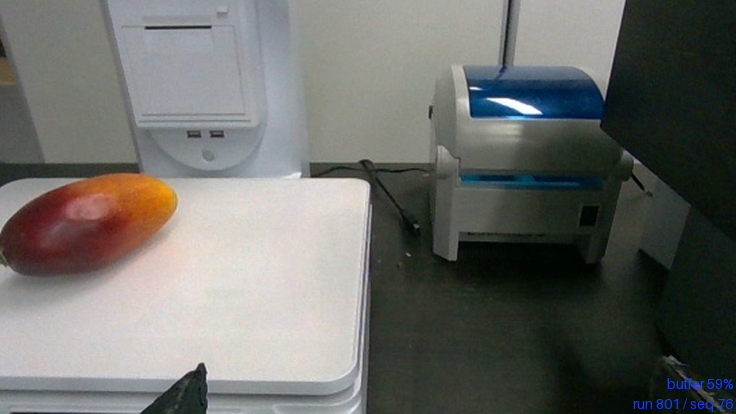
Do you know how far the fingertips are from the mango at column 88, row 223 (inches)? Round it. 13 in
